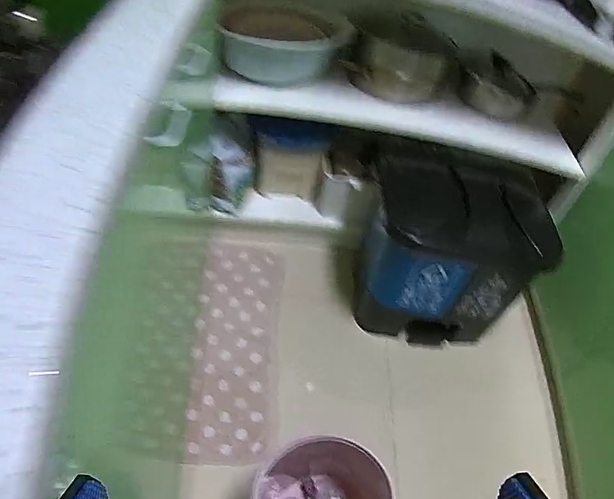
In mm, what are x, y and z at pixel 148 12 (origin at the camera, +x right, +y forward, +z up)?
(-163, 449, 261)

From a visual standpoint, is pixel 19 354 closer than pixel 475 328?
Yes

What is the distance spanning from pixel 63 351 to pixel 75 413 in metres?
0.041

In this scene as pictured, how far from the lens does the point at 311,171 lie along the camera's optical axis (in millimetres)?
1215

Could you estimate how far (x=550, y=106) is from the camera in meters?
1.199

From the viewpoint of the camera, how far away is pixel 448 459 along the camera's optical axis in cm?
97.2

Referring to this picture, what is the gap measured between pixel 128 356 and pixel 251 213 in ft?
2.912

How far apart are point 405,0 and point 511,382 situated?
3.290 ft

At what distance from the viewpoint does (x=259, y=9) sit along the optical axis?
109.3cm

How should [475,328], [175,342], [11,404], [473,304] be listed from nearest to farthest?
1. [11,404]
2. [175,342]
3. [473,304]
4. [475,328]

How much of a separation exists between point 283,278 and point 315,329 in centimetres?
17.0

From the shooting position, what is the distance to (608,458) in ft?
2.744

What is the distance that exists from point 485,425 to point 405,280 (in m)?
0.420

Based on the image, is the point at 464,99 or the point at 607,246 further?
the point at 464,99

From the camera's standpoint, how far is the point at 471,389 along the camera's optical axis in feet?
3.622

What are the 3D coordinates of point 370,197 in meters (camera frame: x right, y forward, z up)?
(0.157, 1.189, 0.134)

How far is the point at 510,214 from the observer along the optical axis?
38.29 inches

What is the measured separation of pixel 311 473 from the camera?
0.804 m

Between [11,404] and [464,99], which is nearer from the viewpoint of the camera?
[11,404]

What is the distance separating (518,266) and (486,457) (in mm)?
455

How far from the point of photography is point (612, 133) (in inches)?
38.34

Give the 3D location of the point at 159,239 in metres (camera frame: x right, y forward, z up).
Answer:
(-0.158, 0.503, 0.015)

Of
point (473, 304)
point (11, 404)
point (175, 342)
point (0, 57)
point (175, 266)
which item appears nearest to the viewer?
point (11, 404)
